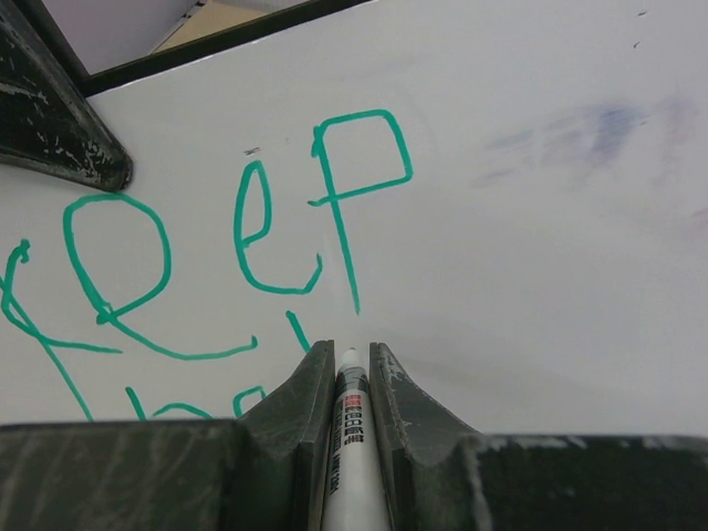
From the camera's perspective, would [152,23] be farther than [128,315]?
Yes

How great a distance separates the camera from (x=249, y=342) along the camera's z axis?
0.605 feet

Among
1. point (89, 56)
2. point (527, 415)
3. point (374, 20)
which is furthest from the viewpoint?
point (89, 56)

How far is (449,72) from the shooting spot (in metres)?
0.16

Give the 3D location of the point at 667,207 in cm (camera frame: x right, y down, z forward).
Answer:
(11.9, -2.2, 18.0)

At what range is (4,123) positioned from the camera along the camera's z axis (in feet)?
0.47

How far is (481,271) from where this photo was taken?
182 mm

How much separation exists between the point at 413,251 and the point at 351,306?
31mm

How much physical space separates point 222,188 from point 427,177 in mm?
71

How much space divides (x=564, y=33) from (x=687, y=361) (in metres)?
0.14

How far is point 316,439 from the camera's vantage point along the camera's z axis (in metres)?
0.08

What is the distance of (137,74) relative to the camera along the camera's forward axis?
0.15m

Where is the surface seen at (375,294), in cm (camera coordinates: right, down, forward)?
(0.8, 1.1, 18.2)

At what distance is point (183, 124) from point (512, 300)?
13.6 centimetres

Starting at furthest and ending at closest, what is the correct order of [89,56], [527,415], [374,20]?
[89,56], [527,415], [374,20]

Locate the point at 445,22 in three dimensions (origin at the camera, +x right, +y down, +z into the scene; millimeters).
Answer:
(30, -79, 156)

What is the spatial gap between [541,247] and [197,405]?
0.485ft

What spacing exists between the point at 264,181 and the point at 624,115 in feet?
0.42

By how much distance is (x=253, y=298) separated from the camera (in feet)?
0.59

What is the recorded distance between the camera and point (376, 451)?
8.6 centimetres

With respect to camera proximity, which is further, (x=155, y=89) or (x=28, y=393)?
(x=28, y=393)

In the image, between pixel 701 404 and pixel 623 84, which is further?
pixel 701 404

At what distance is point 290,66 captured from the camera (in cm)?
15.6
